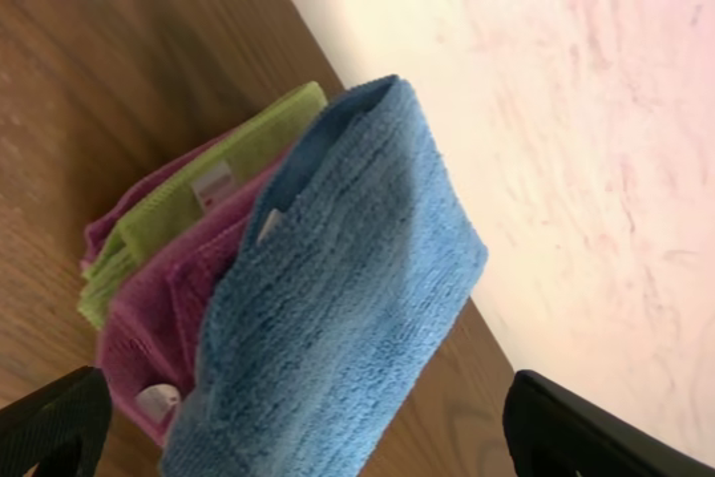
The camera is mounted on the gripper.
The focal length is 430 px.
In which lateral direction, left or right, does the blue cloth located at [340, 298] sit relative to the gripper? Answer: Right.
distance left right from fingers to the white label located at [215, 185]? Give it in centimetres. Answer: Left: 4.0 cm.
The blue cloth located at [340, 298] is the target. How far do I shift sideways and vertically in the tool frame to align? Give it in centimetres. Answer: Right: 1.5 cm, then down: 2.1 cm.
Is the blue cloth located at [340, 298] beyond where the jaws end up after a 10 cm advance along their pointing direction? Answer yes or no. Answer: No.
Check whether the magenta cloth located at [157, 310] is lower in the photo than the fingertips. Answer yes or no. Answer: No.
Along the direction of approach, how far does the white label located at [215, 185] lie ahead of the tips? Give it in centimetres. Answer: 11.6 cm.
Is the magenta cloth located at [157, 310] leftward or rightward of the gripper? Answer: Left.
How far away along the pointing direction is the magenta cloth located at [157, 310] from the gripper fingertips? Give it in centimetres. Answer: 6.6 cm.
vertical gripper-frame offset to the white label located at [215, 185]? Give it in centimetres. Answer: Up: 0.7 cm.
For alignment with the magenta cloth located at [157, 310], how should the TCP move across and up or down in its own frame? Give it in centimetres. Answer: Left: 5.6 cm, then down: 2.5 cm.
